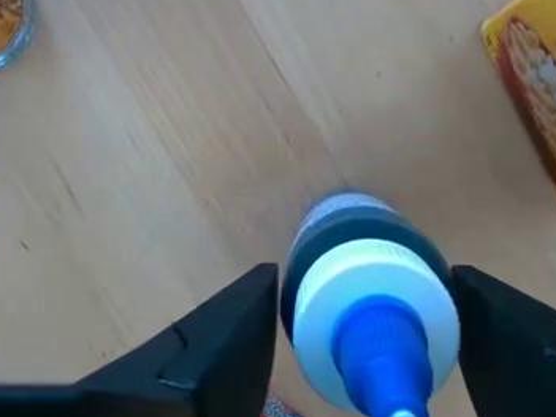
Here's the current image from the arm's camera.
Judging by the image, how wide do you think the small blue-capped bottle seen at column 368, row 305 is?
around 3 centimetres
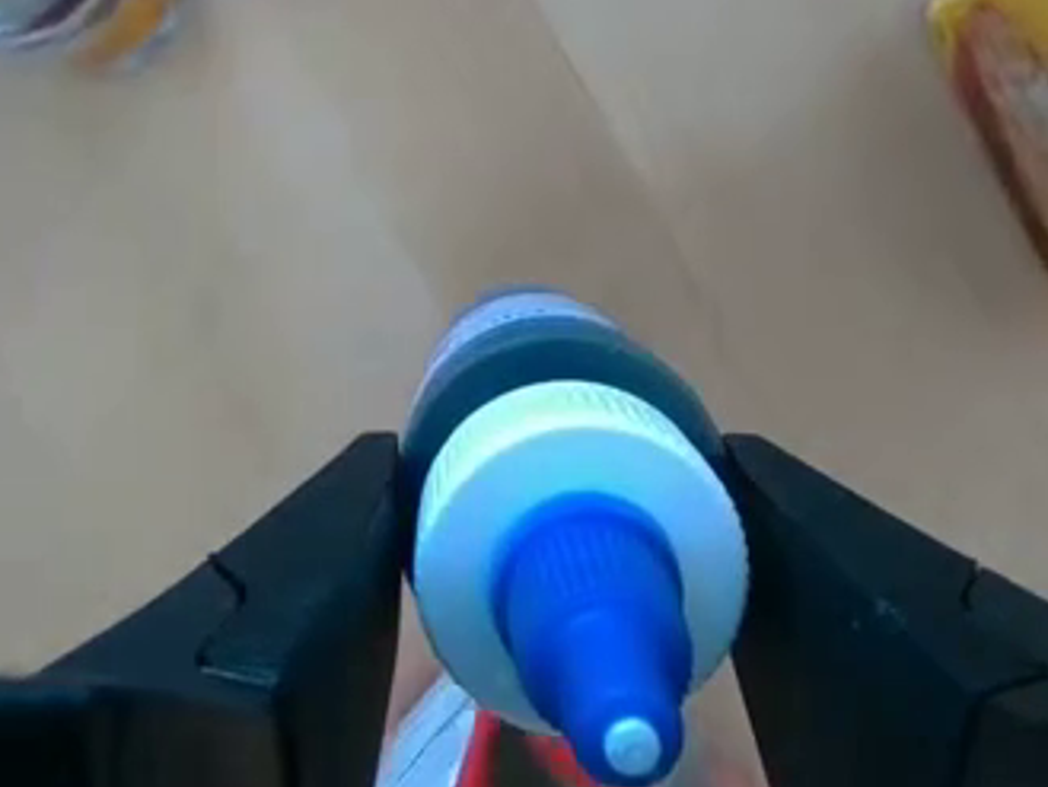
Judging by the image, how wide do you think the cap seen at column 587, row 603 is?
around 1 centimetre
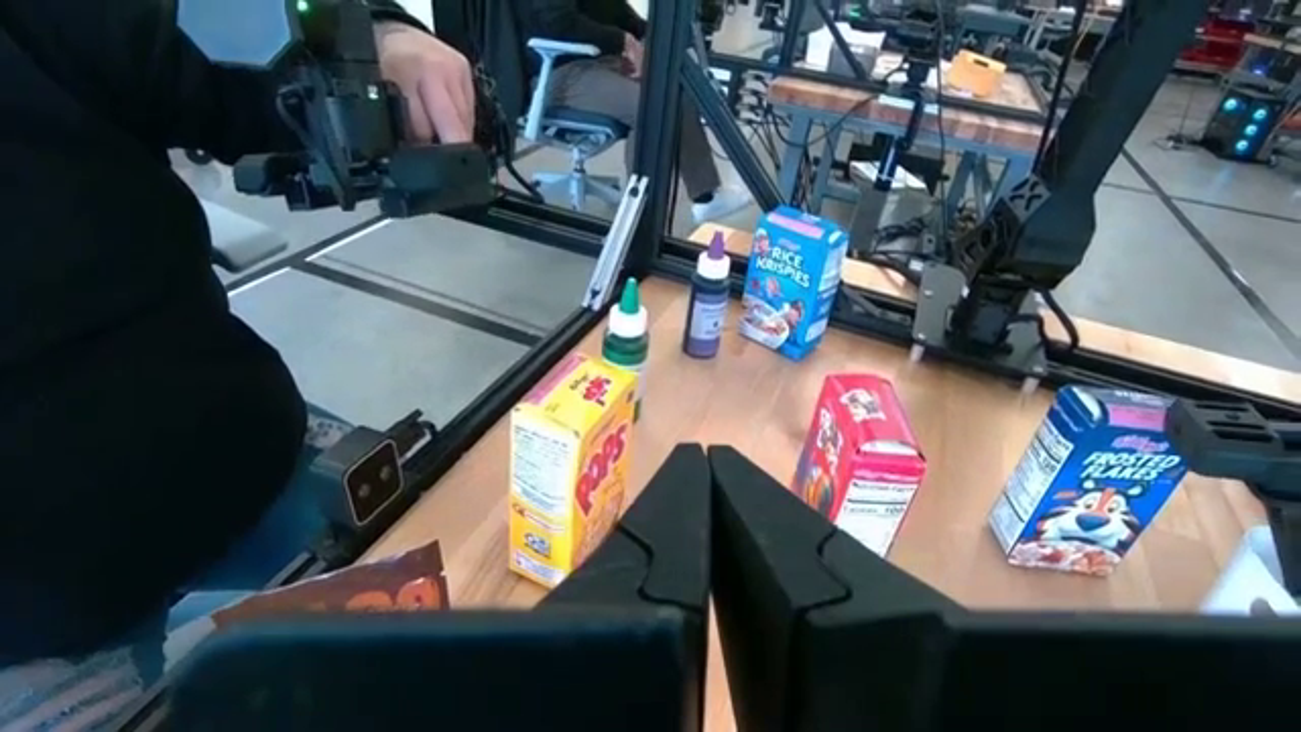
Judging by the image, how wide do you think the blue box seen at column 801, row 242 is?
around 8 centimetres
